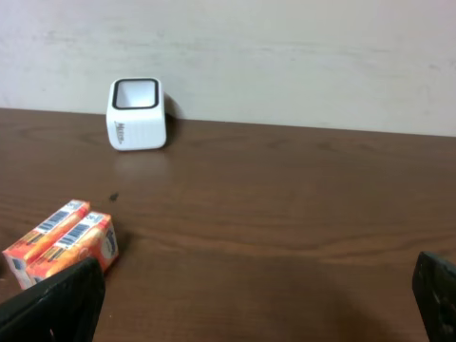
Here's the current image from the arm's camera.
1. side-to-side offset of the orange tissue pack seen at column 26, row 250 from fingertips
(Unit: centimeters) Leave out the unit. Count right as positive.
-18
2. how far in front of the tool tip is the orange tissue pack seen at column 26, row 250, along the approach
(Unit: centimeters) Leave out the unit.
12
